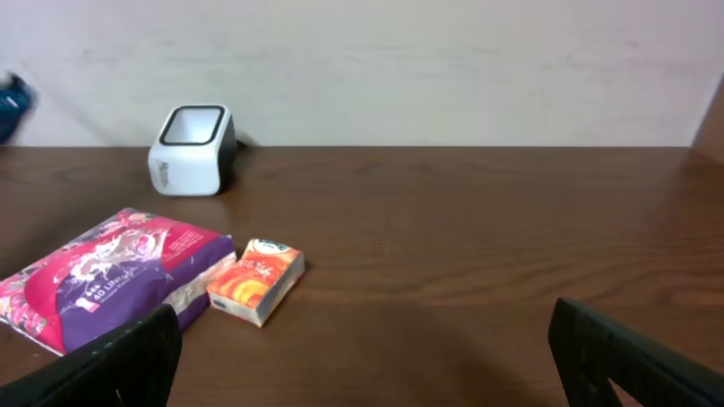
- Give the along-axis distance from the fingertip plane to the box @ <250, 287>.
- About 0.166 m
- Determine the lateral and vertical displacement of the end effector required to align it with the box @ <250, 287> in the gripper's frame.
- 0.088 m to the left and 0.113 m down
